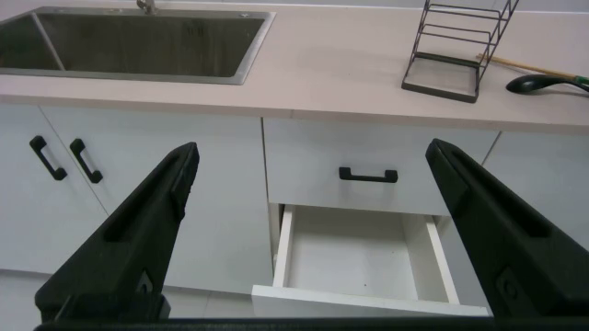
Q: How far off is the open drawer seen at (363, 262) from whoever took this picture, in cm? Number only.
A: 71.7
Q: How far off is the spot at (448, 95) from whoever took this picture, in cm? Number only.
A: 48.0
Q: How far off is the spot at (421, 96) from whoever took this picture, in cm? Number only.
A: 48.9
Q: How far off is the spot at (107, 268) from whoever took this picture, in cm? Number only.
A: 7.1
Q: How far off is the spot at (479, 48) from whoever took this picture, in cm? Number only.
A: 66.5
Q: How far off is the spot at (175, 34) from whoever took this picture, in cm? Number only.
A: 83.6
